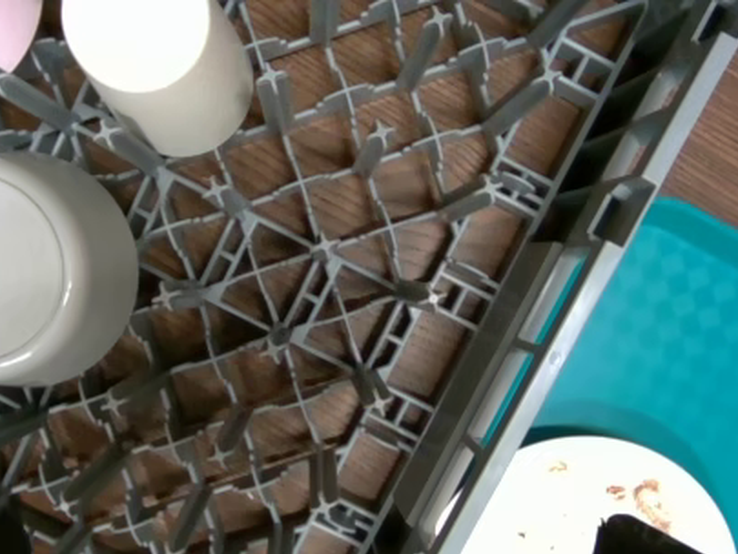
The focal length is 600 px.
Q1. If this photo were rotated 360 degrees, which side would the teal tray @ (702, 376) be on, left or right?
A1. right

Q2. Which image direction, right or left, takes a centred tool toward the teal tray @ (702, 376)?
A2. right

